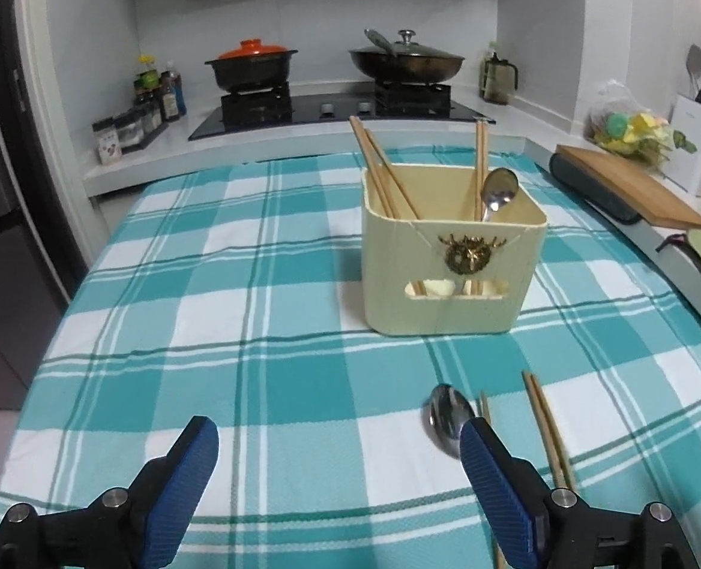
less depth (the spot at (495, 555) vs the spot at (406, 452)): The spot at (495, 555).
larger camera distance the spot at (512, 554) or the spot at (205, 445): The spot at (205, 445).
nearest pick (the spot at (556, 319), the spot at (452, 548)): The spot at (452, 548).
Euclidean distance the spot at (78, 411) to the spot at (406, 452): 29.9 centimeters.
Distance (the spot at (512, 554), the spot at (452, 548)): 16.7 centimeters.
the spot at (78, 411) camera range: 26.6 centimeters.
